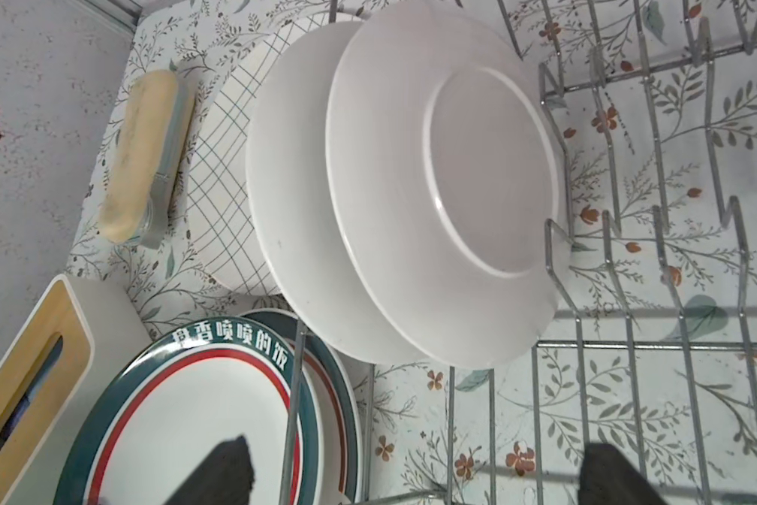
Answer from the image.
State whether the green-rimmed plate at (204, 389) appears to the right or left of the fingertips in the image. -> Left
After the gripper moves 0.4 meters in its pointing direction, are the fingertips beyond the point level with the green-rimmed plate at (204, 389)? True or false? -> True
